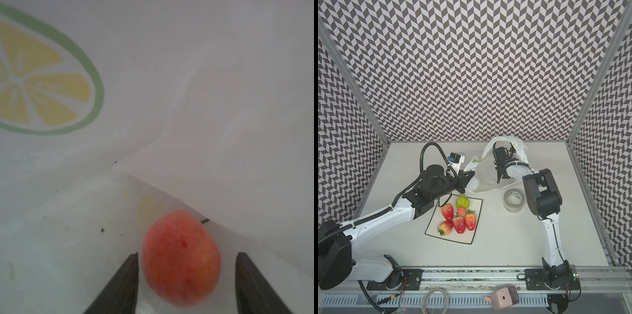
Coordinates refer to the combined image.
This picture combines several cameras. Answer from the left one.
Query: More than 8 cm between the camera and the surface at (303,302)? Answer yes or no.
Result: yes
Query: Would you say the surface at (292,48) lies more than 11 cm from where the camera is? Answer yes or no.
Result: yes
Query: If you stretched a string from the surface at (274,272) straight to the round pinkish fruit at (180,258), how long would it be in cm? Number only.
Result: 9.0
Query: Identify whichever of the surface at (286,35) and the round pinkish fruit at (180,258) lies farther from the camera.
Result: surface at (286,35)
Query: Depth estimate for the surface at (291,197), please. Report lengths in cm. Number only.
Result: 14.8
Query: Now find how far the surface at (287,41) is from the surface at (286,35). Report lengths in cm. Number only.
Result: 0.8
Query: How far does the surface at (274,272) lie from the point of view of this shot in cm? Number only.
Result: 13.0
